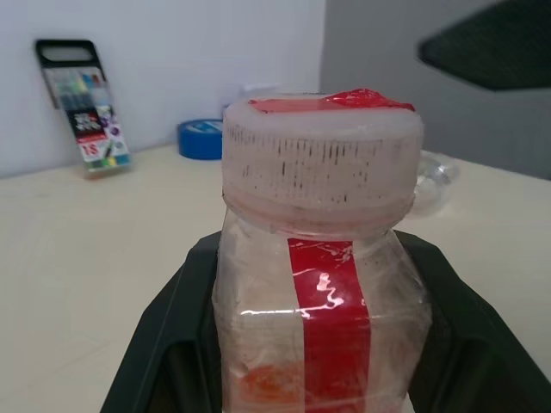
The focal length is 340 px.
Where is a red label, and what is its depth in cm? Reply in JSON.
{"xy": [333, 309], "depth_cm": 5.8}
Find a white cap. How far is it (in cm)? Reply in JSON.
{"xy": [325, 174], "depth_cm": 5.7}
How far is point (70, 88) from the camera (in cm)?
46.8
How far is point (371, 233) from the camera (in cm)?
6.4
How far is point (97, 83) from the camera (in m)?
0.492
